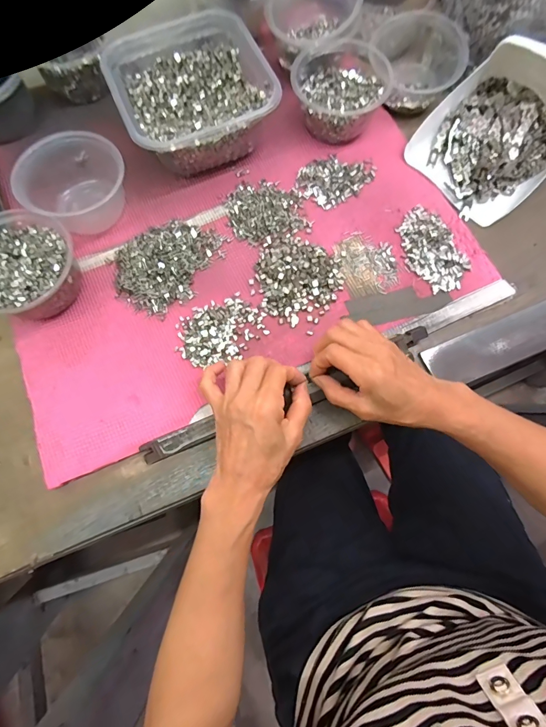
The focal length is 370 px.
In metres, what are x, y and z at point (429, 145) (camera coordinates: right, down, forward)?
(0.197, -0.275, 0.467)

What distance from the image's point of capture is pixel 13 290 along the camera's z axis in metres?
0.36

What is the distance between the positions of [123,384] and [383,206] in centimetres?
36.4

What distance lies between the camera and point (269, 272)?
16.45 inches

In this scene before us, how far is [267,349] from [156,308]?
5.18 inches

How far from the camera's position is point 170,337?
15.96 inches

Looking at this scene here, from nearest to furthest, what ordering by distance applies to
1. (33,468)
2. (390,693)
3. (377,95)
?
1. (390,693)
2. (33,468)
3. (377,95)

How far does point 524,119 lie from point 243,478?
522 mm

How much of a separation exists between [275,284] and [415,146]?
0.852 ft

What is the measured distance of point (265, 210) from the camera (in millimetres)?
440

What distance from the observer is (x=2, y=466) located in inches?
15.05

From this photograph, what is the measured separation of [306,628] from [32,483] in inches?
13.43

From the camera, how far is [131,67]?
44.6 cm

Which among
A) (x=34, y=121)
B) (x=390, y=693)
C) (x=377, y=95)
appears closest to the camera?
(x=390, y=693)

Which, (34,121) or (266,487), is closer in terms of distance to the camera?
(266,487)

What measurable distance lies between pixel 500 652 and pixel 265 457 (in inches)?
8.64

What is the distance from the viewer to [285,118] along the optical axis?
488mm

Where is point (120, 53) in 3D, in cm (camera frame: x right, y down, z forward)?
(-18.2, -37.0, 44.3)

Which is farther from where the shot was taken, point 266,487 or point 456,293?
point 456,293

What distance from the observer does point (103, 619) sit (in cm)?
97.2

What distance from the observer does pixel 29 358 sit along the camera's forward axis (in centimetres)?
40.4

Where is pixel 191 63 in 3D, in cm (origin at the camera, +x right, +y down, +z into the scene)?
(-10.1, -37.2, 45.9)
